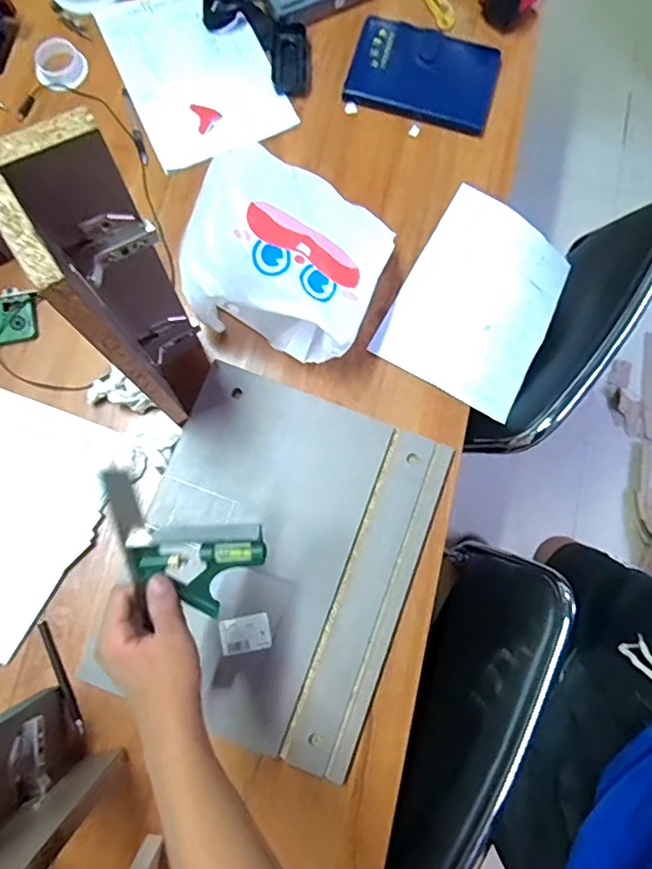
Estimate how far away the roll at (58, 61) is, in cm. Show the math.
Opposite edges: (33, 63), (88, 63)
Real span ≈ 8.0 cm
Apparent span = 88 - 33 = 55 px
Focal length ≈ 550 px
Distance = focal length * real span / apparent span = 550 * 8.0 / 55 = 80.0 cm
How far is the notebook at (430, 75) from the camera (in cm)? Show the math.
Opposite edges: (353, 56), (494, 93)
Real span ≈ 21.5 cm
Apparent span = sqrt((494 - 353)^2 + (93 - 56)^2) = 146 px
Distance = focal length * real span / apparent span = 550 * 21.5 / 146 = 81.0 cm
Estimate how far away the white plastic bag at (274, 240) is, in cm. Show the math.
Opposite edges: (190, 219), (373, 296)
Real span ≈ 24.7 cm
Apparent span = sqrt((373 - 190)^2 + (296 - 219)^2) = 199 px
Distance = focal length * real span / apparent span = 550 * 24.7 / 199 = 68.3 cm
